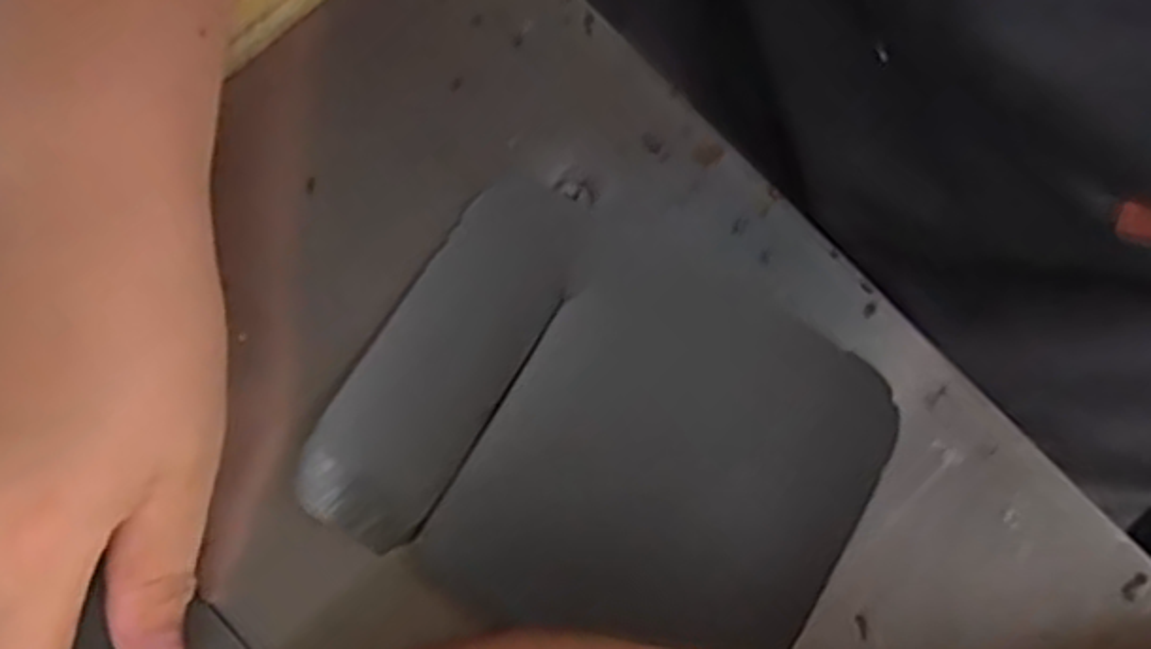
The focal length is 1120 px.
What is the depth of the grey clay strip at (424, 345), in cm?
29.5
